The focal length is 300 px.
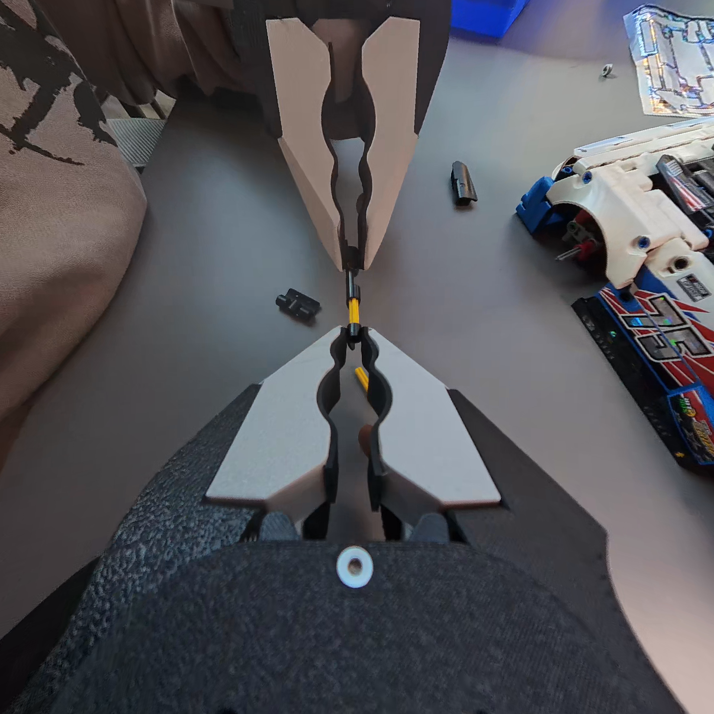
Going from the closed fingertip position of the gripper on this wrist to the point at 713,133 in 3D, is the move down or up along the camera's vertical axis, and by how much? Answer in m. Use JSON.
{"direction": "up", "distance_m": 0.111}

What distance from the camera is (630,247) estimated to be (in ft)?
0.488

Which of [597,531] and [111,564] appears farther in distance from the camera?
[597,531]

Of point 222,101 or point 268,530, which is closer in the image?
point 268,530

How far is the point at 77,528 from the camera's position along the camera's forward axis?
147 millimetres

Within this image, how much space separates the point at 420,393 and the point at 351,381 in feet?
0.268

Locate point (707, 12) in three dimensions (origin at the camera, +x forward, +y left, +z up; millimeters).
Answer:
(301, -353, 346)

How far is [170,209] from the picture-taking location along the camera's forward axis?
22.8 centimetres

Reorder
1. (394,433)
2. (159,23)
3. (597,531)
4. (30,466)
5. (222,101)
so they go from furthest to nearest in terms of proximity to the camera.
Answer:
1. (222,101)
2. (159,23)
3. (30,466)
4. (597,531)
5. (394,433)

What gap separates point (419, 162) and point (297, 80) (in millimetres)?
138

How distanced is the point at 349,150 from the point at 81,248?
0.663 ft

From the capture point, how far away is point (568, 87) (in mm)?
266

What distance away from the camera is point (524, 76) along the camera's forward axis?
0.275 meters

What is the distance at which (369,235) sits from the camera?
0.149 m

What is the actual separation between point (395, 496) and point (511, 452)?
0.031 meters

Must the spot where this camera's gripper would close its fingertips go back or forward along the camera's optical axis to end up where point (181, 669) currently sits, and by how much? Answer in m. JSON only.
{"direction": "back", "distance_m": 0.113}

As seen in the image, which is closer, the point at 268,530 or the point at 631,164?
the point at 268,530

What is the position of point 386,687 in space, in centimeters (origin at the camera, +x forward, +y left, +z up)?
(3.8, -0.4, -4.2)

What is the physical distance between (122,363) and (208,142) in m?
0.204

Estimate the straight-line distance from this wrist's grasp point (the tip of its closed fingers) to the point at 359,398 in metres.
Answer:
0.040

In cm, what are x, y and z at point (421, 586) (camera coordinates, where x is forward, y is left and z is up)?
(4.7, -1.0, -3.6)

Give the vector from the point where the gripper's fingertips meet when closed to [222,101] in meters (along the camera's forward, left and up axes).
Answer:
(0.123, 0.123, 0.220)

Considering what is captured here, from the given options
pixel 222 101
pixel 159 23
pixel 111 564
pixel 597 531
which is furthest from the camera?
pixel 222 101

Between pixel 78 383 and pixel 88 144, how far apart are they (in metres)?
0.152

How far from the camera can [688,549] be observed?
133mm

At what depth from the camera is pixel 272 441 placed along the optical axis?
0.250ft

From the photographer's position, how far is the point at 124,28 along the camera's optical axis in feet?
0.766
